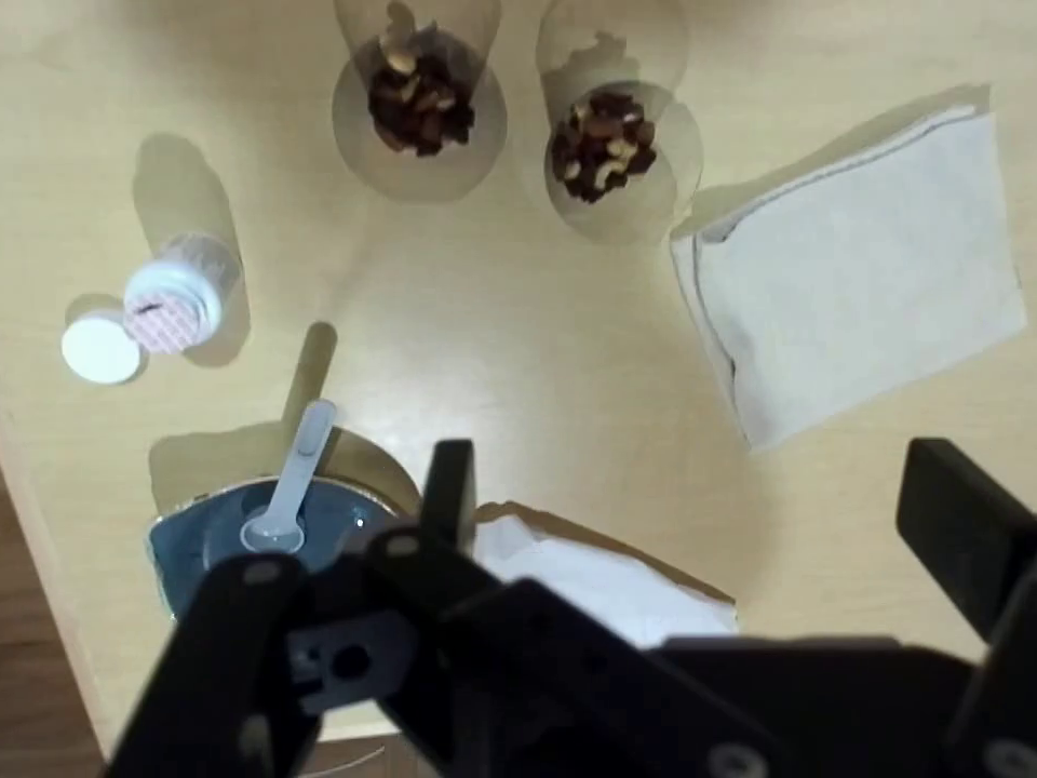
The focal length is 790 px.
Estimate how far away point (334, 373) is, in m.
0.531
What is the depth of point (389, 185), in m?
0.482
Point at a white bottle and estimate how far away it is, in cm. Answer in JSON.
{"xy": [177, 293], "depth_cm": 40.9}
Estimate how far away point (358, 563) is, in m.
0.115
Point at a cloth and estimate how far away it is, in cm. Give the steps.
Pixel: (849, 284)
Edge pixels: (707, 350), (1004, 211)
Size in the image = √((1004 − 707)² + (350 − 211)²) = 328 px
Physical size ≈ 22.0 cm
Depth = focal length × physical size ÷ size in the image = 790 × 22.0 ÷ 328 = 53.0 cm
